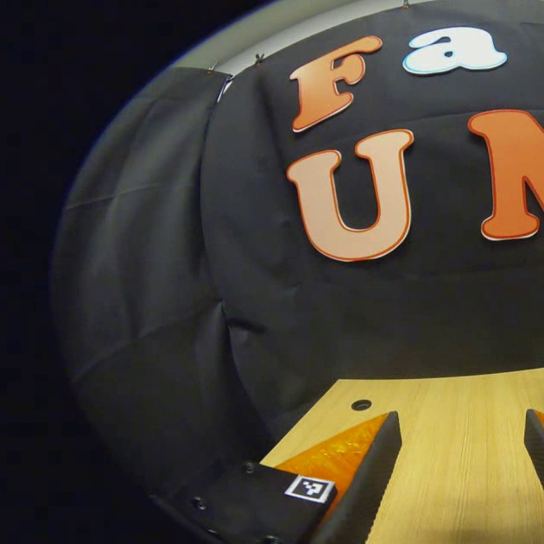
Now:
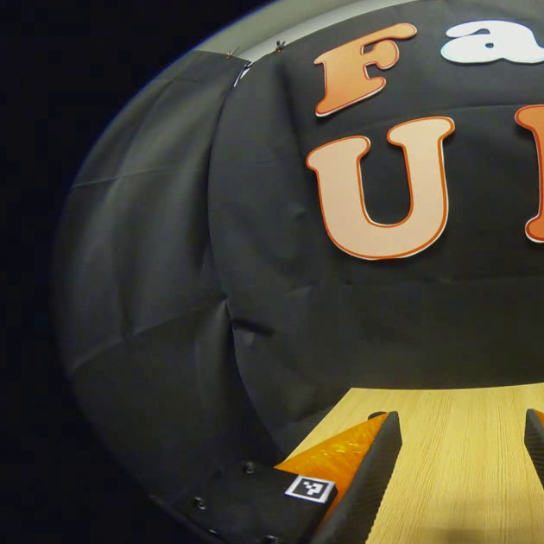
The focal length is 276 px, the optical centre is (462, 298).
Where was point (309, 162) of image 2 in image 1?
[289, 175]
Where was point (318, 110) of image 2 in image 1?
[294, 126]
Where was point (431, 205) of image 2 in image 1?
[395, 210]
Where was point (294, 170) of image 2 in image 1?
[277, 181]
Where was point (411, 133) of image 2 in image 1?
[375, 146]
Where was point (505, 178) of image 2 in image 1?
[461, 182]
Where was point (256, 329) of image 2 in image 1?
[250, 327]
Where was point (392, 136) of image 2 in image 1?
[359, 150]
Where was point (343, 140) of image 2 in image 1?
[317, 154]
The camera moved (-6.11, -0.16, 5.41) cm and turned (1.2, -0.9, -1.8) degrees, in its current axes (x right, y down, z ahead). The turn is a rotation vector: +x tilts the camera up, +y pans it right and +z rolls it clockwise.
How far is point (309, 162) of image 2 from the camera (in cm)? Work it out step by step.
In image 1: (289, 175)
Lens distortion: too large to triangulate
Depth by eye ≈ 43.7 cm
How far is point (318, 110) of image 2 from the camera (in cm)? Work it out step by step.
In image 1: (294, 126)
Lens distortion: too large to triangulate
Depth by eye ≈ 39.6 cm
